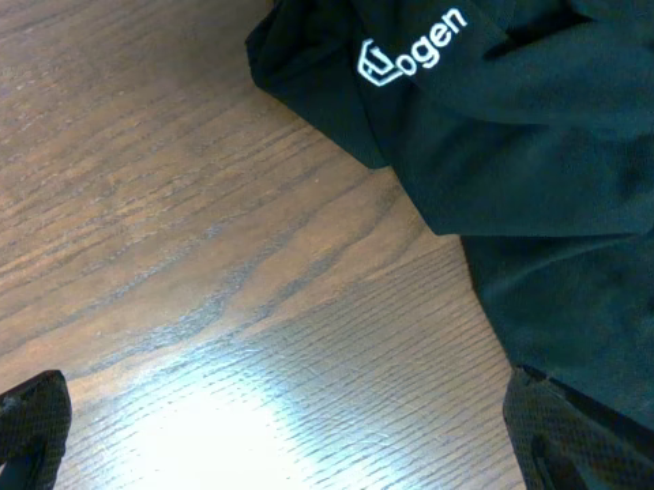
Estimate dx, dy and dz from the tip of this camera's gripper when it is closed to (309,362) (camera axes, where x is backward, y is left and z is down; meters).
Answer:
(-0.148, 0.000, 0.030)

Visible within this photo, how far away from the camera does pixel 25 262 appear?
0.21m

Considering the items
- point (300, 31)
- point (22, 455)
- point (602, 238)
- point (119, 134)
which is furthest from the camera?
point (602, 238)

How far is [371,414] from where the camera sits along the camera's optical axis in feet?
0.82

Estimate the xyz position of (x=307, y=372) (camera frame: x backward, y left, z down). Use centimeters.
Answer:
(-24.3, 1.1, 7.0)

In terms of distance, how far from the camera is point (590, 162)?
0.727ft

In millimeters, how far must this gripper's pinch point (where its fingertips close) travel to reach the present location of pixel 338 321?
151

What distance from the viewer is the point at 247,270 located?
234mm

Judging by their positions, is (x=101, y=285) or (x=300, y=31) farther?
(x=101, y=285)

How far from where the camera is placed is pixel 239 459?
0.782 ft

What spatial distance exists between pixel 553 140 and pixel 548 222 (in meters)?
0.04

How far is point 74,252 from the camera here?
0.22m

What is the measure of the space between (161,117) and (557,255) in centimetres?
21.7

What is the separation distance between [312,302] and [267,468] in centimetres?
9.6

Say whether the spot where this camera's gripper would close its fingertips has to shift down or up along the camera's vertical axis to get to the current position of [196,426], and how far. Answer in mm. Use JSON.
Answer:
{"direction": "down", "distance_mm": 64}

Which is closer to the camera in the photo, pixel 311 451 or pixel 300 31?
pixel 300 31

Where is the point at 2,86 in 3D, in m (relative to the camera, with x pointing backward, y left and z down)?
(-0.207, 0.165, -0.081)

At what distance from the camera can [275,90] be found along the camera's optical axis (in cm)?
20.2

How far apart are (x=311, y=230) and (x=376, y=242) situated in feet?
0.12

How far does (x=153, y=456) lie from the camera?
0.23 metres

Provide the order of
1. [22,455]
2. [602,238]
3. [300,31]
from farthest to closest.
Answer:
[602,238] → [300,31] → [22,455]

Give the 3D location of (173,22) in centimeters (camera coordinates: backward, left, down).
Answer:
(-22.1, 7.9, -11.6)

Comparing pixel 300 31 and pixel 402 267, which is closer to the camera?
pixel 300 31

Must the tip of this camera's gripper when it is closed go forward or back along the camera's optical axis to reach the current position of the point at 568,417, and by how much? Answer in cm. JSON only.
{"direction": "back", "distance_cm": 1.8}

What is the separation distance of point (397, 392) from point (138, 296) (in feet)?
0.50

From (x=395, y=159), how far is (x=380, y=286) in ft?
0.23

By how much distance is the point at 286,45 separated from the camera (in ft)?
0.64
